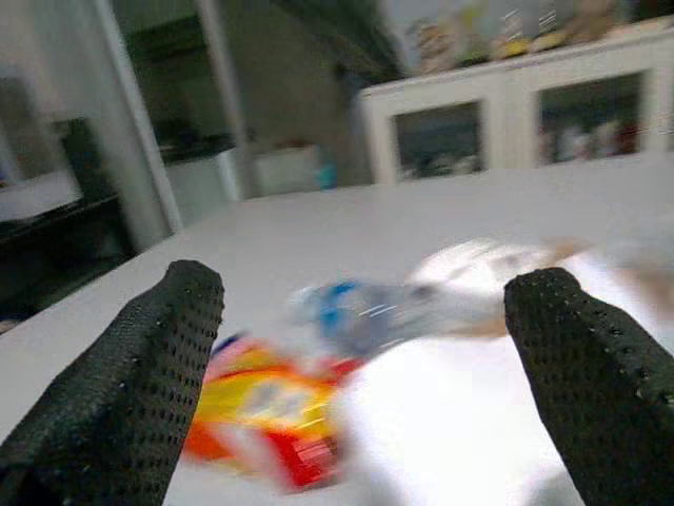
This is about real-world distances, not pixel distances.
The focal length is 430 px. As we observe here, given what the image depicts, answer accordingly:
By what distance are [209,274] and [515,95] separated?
1086mm

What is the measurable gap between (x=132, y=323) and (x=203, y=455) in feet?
0.72

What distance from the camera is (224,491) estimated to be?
23.1cm

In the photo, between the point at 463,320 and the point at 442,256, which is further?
the point at 442,256

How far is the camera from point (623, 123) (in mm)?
1016

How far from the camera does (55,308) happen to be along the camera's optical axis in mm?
557

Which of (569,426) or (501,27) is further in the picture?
(501,27)

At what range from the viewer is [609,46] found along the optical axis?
93.4 cm

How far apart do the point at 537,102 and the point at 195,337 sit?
1117 mm

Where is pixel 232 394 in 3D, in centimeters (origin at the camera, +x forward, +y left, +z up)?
(26.5, 6.4, -9.1)

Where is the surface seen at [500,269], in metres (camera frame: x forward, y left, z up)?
(0.348, -0.135, -0.017)

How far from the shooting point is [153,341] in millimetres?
68

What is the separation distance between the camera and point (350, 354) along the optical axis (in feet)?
1.03

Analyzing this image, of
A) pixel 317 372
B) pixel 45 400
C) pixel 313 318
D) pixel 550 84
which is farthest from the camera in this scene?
pixel 550 84

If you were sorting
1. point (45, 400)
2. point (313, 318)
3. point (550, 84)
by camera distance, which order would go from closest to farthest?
point (45, 400)
point (313, 318)
point (550, 84)

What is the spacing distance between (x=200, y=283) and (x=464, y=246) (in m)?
0.36

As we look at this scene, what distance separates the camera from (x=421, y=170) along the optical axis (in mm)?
1146

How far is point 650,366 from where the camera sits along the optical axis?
6.1cm

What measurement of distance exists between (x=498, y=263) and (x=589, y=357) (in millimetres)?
304

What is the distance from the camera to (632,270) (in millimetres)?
320

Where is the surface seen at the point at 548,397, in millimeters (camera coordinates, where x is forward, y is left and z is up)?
(85, -42, -30)

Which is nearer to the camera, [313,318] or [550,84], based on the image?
[313,318]
